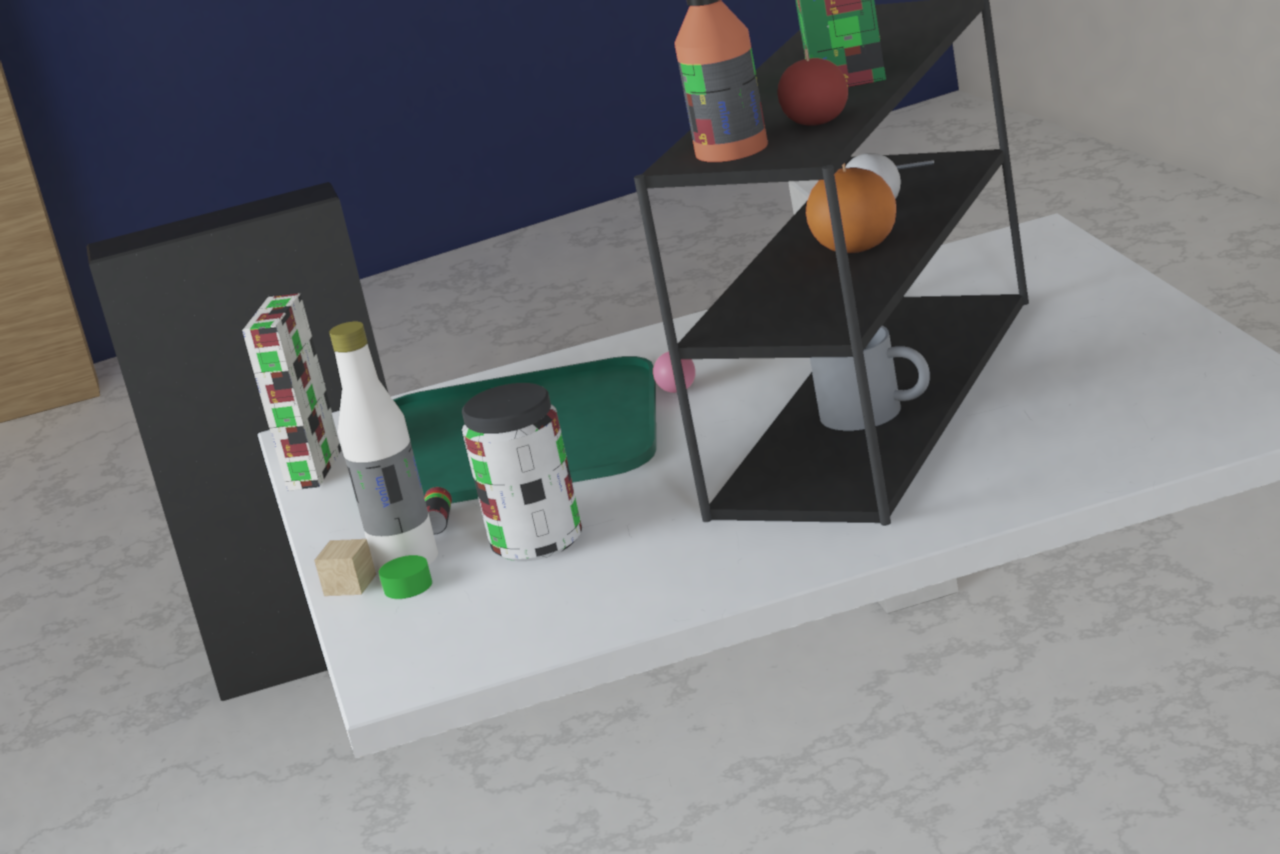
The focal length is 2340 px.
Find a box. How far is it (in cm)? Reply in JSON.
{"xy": [292, 391], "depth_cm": 228.6}
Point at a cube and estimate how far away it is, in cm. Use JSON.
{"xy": [345, 567], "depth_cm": 208.2}
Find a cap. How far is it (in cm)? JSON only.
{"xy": [405, 577], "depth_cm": 205.8}
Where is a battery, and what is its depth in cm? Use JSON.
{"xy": [438, 508], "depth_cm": 217.0}
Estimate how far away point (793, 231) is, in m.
2.244
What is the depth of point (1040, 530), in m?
1.977
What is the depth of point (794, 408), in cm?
225.7
